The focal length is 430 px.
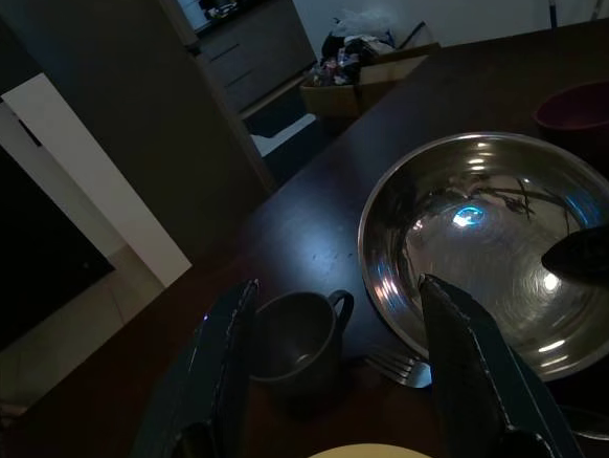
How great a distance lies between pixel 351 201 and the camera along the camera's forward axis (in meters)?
0.588

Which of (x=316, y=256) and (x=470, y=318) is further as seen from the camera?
(x=316, y=256)

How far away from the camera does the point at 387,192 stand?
33.2 cm

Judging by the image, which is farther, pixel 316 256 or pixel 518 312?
pixel 316 256

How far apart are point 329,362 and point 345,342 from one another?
0.050m

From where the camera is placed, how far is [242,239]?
2.103 ft

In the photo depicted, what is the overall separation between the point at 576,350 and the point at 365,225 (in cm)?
15.4

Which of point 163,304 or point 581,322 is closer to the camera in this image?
point 581,322

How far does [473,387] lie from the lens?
0.076m

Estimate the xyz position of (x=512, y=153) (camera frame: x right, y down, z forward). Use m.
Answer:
(0.152, -0.055, 0.312)

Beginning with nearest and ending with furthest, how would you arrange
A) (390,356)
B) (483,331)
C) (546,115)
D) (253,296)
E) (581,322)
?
(483,331), (253,296), (581,322), (390,356), (546,115)

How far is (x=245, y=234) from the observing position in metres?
0.648

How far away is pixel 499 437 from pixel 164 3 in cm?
147.6

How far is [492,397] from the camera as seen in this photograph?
0.231ft

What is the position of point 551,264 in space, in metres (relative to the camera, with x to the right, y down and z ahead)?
(0.170, 0.024, 0.291)

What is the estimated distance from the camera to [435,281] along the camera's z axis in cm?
10.3

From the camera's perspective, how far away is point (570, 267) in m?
0.280

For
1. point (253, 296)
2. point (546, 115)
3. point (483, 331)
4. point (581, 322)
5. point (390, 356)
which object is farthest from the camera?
point (546, 115)

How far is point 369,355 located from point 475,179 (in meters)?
0.168

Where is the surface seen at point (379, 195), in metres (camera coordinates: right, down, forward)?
(0.057, -0.026, 0.327)

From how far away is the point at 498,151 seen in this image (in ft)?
1.037

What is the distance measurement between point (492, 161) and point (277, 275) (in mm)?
291

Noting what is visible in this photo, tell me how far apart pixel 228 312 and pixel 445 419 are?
0.166ft
